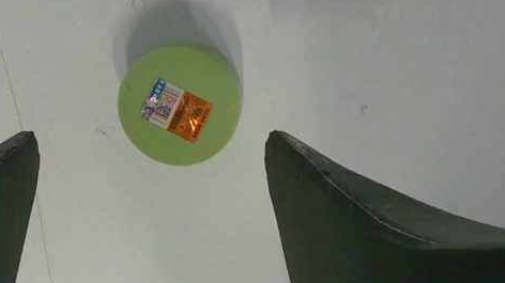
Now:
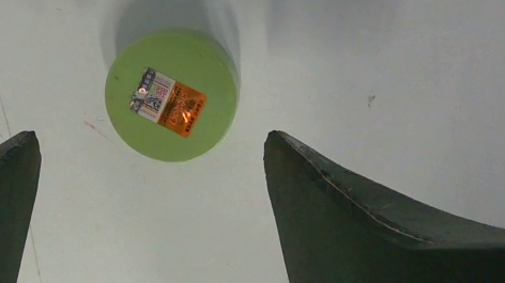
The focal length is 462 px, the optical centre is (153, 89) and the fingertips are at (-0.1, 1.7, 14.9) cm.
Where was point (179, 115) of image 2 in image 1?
[187, 122]
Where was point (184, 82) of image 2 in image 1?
[192, 92]
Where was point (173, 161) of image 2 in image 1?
[181, 165]
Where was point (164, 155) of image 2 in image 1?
[172, 159]
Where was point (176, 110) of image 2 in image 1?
[184, 117]
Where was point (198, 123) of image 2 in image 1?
[204, 129]
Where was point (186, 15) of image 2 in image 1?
[194, 31]
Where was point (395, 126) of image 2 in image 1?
[386, 133]
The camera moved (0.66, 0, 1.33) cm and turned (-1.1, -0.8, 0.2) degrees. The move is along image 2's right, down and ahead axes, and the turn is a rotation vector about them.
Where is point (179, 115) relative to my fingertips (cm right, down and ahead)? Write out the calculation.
In image 1: (187, 122)
Lens distortion: small
Corrected for the turn = (187, 122) rotated by (1.1, 0.8, -0.2) degrees = (194, 113)
Disparity in x = 194 - 179 = 15 px
Pixels from centre = 194 - 153 = 41 px
Depth = (focal length × move right - pixels from centre × move ahead) / disparity = (462 × 0.66 - 41 × 1.33) / 15 = (304.92 - 54.53) / 15 = 250.39 / 15 = 16.7 cm
Right of the camera = (x - centre x) × depth / focal length = (179 - 153) × 16.7 / 462 = 0.9 cm
Down from the camera = (y - centre y) × depth / focal length = (115 - 89) × 16.7 / 462 = 0.9 cm
From the fingertips = (right, down, depth) - fingertips = (0.9, 0.9, 16.7) - (-0.1, 1.7, 14.9) = (1.0, -0.8, 1.8) cm
Would closing now pinch that exact spot? no
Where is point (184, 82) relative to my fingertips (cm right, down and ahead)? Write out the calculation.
In image 1: (192, 92)
Lens distortion: small
Corrected for the turn = (192, 92) rotated by (1.1, 0.8, -0.2) degrees = (199, 83)
Disparity in x = 199 - 184 = 15 px
Pixels from centre = 199 - 153 = 46 px
Depth = (focal length × move right - pixels from centre × move ahead) / disparity = (462 × 0.66 - 46 × 1.33) / 15 = (304.92 - 61.18) / 15 = 243.74 / 15 = 16.2 cm
Right of the camera = (x - centre x) × depth / focal length = (184 - 153) × 16.2 / 462 = 1.1 cm
Down from the camera = (y - centre y) × depth / focal length = (82 - 89) × 16.2 / 462 = -0.2 cm
From the fingertips = (right, down, depth) - fingertips = (1.1, -0.2, 16.2) - (-0.1, 1.7, 14.9) = (1.2, -1.9, 1.3) cm
Would closing now pinch that exact spot? no
